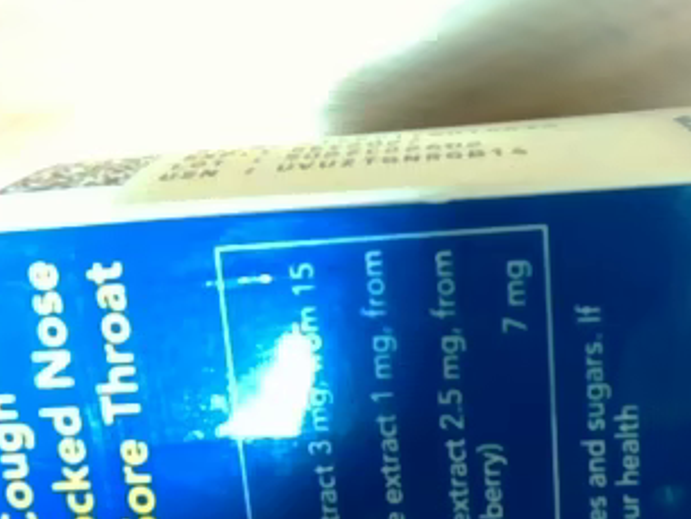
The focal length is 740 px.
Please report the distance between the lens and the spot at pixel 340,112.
Looks like 5.8in.
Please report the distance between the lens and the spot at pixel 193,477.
Looks like 2.2in.
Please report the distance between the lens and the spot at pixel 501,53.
Looks like 5.4in.
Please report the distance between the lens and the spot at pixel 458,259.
Looks like 2.0in.
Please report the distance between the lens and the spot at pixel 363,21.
Looks like 5.6in.
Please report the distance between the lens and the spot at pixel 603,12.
Looks like 5.2in.
